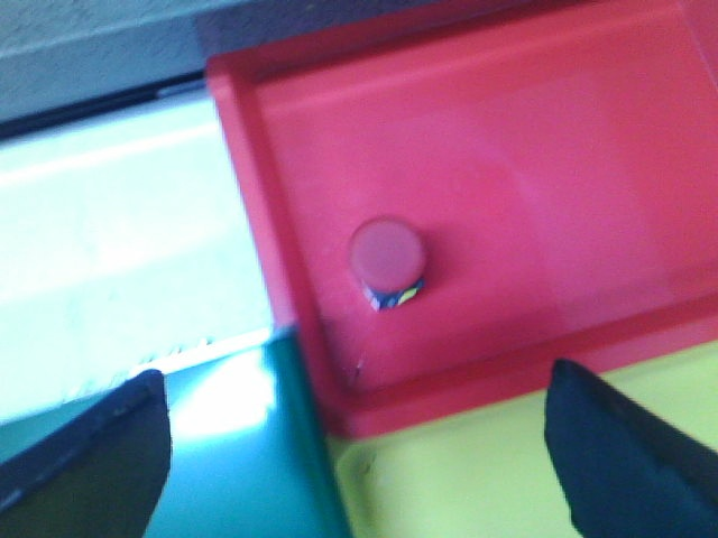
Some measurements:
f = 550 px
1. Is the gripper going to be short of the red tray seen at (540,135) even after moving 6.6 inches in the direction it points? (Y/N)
Y
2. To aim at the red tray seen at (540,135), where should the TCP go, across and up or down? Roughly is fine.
About 4 inches to the right and 1 inch up.
